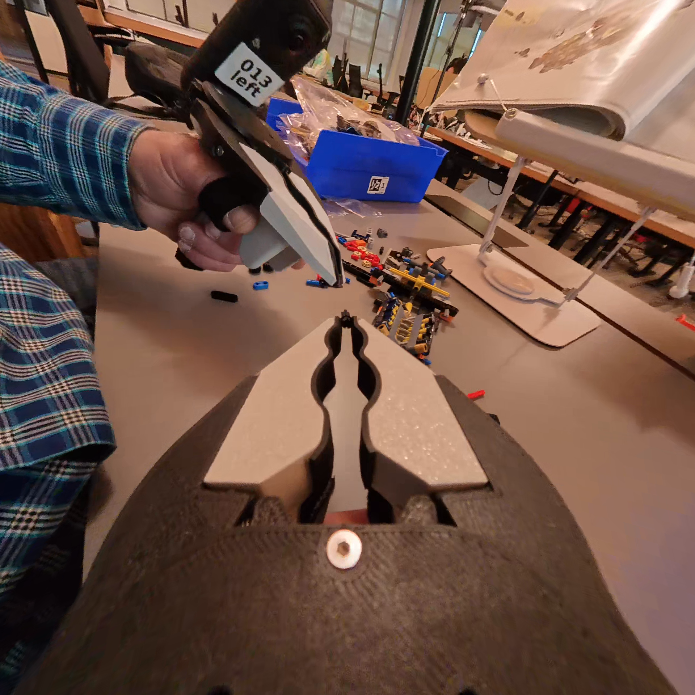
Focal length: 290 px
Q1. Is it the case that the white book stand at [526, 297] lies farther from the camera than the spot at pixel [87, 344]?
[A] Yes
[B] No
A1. A

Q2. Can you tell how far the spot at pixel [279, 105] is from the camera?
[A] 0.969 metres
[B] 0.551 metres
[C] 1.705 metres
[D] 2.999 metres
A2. B

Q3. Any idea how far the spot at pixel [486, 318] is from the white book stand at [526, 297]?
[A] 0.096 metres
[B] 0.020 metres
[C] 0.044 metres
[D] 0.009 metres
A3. A

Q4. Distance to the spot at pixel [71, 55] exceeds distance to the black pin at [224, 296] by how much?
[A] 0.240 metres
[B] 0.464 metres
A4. B

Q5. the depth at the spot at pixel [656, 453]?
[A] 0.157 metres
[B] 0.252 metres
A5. B

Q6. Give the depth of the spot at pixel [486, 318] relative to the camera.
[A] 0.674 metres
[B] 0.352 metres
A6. B

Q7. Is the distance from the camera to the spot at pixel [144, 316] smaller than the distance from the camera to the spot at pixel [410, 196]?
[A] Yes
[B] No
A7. A

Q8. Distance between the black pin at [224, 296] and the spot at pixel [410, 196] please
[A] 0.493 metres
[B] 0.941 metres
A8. A

